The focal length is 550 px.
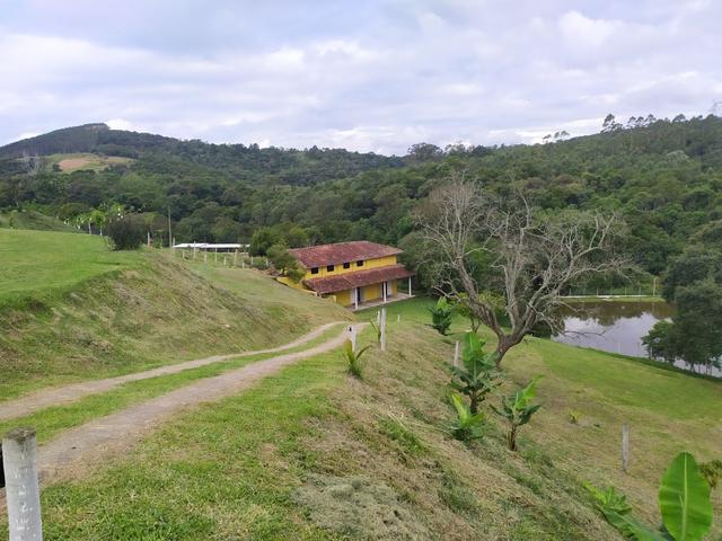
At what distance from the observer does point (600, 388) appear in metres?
23.5

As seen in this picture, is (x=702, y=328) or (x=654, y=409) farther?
(x=702, y=328)

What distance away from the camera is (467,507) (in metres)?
7.51

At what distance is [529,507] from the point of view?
8305 millimetres

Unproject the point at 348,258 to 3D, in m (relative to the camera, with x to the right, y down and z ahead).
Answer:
(-1.05, -0.96, 44.34)

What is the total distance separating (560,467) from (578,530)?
4.01m

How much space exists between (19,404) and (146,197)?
229 ft

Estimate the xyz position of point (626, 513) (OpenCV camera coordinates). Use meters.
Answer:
(4.43, 4.05, 9.16)

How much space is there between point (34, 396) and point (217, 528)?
20.5 feet

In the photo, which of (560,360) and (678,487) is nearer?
(678,487)

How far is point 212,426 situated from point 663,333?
109 ft

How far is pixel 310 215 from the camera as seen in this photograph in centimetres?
6800

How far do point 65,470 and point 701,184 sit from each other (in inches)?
2955

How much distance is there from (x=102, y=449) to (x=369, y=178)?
73795mm

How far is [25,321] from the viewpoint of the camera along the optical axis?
12.2m

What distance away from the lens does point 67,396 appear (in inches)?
373

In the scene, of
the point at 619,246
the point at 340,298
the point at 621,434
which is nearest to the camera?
the point at 621,434

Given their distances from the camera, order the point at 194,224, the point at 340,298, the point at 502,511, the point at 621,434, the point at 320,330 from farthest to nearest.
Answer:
1. the point at 194,224
2. the point at 340,298
3. the point at 320,330
4. the point at 621,434
5. the point at 502,511

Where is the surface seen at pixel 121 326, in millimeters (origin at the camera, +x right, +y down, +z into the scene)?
(-6425, 1497, 14734)

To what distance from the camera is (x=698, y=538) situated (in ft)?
18.2

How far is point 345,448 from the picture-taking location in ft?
24.7

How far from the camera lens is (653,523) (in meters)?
10.9

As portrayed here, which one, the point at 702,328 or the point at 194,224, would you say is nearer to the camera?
the point at 702,328
